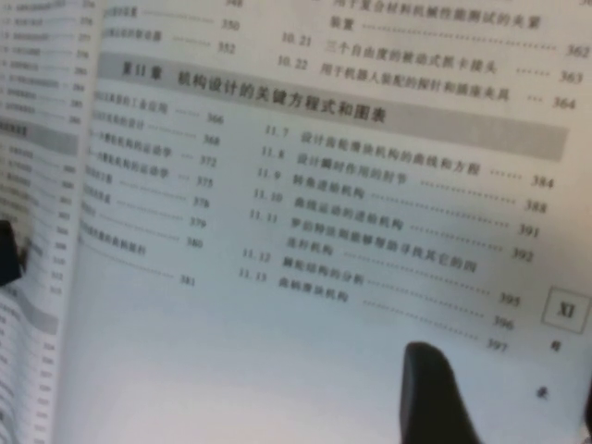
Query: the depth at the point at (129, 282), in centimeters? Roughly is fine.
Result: Around 18 cm.
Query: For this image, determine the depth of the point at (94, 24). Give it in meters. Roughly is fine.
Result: Roughly 0.19 m.
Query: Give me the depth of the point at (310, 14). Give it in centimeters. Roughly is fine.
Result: Its depth is about 16 cm.
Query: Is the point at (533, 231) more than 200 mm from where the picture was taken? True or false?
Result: False
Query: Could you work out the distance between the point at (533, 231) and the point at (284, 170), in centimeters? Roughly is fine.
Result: Close to 7 cm.
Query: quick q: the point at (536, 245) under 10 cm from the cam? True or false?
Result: False
